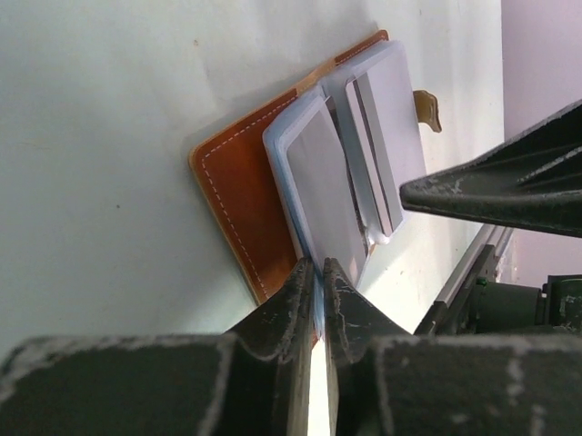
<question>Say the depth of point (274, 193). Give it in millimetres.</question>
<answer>Point (274, 193) is at a depth of 148 millimetres.</answer>
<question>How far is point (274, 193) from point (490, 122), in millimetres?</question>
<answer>As the crow flies, point (274, 193) to point (490, 122) is 413 millimetres.</answer>
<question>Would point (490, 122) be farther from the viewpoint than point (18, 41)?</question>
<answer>yes</answer>
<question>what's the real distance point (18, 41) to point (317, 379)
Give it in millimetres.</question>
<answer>The actual distance between point (18, 41) and point (317, 379) is close to 168 millimetres.</answer>
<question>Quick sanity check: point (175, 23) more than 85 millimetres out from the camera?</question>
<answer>yes</answer>
